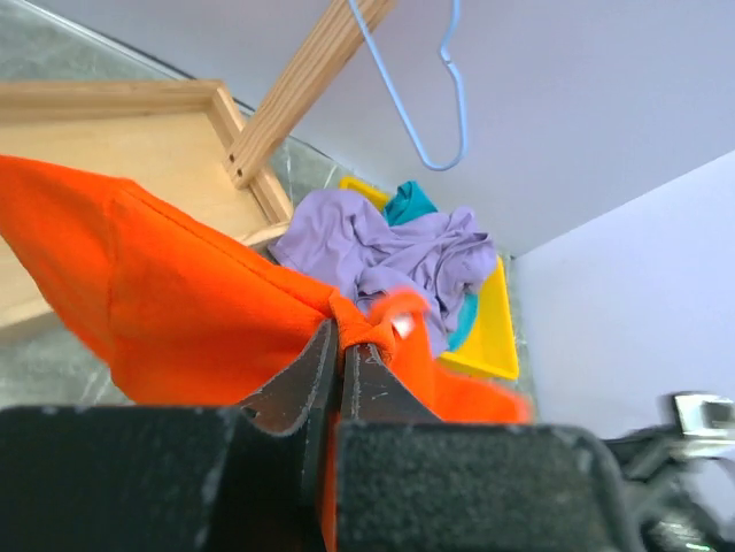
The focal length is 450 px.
Give me the depth of point x=567, y=308. [cm]
=> 89.9cm.
in the picture how much farther away point x=688, y=142 is than point x=48, y=156
[cm]
=> 26.0cm.
Verify: point x=728, y=294 has smaller depth from the camera than point x=301, y=531. Write 1 for yes and 0 for no.
=> 0
